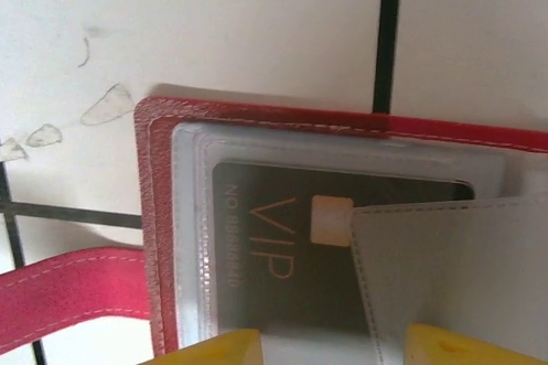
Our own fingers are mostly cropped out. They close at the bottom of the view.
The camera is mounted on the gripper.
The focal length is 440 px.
(1) In the eye-in-hand camera, how far vertically is the dark credit card at (268, 240) from the gripper's approach line?
Solution: 2 cm up
(2) The dark credit card at (268, 240), left of the hand or right of it?
Solution: Left
